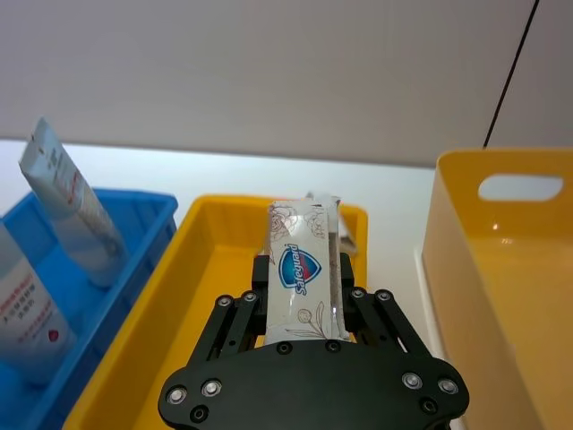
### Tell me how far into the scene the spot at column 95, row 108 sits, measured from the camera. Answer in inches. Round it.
22 in

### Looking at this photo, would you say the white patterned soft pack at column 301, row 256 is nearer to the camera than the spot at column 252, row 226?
yes

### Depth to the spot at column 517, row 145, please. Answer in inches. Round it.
19 in

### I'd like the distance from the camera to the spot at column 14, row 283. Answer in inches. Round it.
10 in

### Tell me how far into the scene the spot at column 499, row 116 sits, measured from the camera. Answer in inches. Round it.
18 in

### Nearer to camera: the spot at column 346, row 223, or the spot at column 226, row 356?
the spot at column 226, row 356

